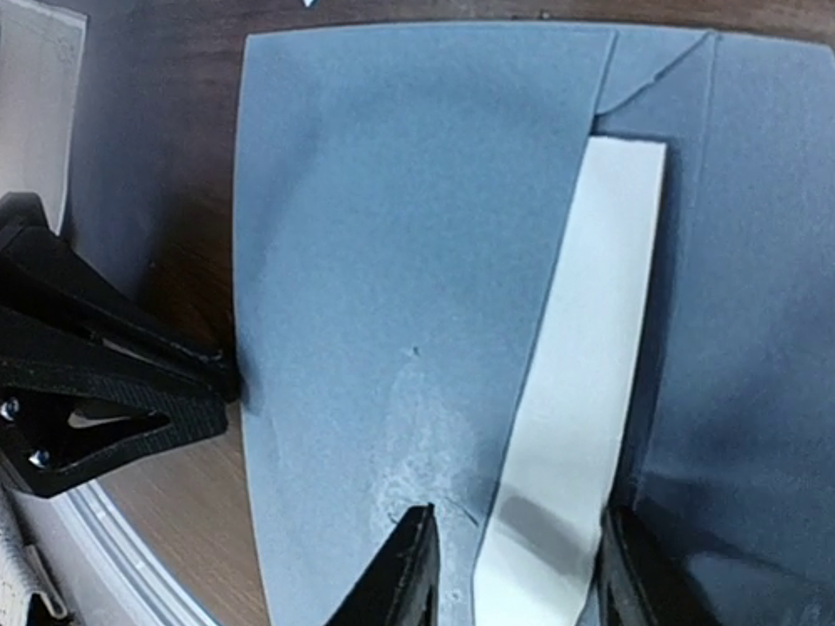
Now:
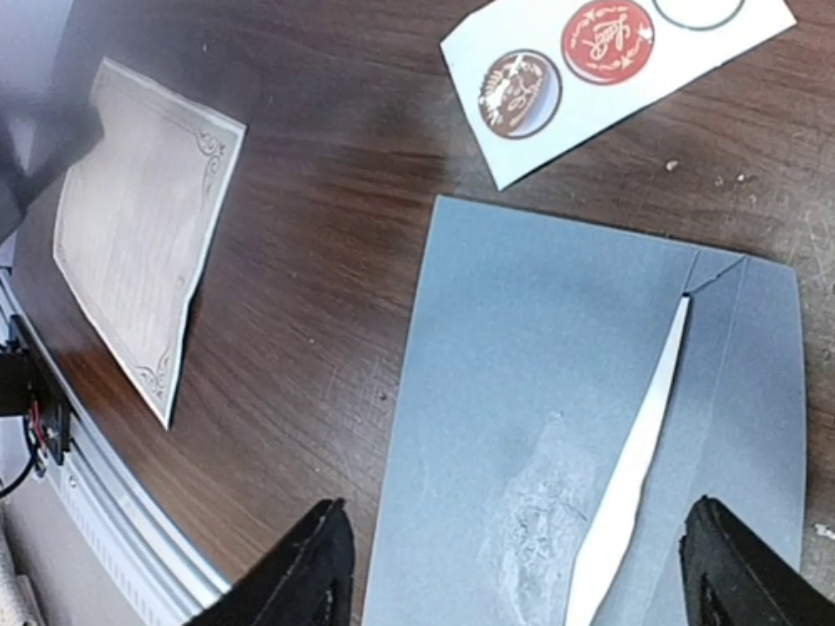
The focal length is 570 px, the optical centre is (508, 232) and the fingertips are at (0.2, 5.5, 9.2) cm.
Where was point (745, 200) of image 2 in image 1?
out of view
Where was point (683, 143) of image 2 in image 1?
out of view
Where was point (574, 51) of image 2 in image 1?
out of view
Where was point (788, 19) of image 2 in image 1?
out of view
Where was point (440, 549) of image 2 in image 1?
[313, 542]
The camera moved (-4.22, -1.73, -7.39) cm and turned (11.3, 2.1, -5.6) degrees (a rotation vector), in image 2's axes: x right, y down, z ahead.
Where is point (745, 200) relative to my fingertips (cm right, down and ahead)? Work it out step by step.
In image 1: out of view, so can't triangulate
Depth by eye ≈ 16.0 cm
Right of the camera ≈ 7.1 cm
Down from the camera ≈ -1.0 cm
From the fingertips = (right, down, depth) - fingertips = (7.1, -1.0, 16.0) - (0.2, 5.5, 9.2) = (6.9, -6.5, 6.8) cm
Is that point where the fingertips would close? no
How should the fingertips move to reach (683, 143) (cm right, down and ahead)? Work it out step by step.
In image 1: out of view, so can't triangulate
Depth by eye ≈ 17.0 cm
Right of the camera ≈ 5.5 cm
Down from the camera ≈ -2.8 cm
From the fingertips = (right, down, depth) - fingertips = (5.5, -2.8, 17.0) - (0.2, 5.5, 9.2) = (5.3, -8.3, 7.8) cm
Is that point where the fingertips would close? no
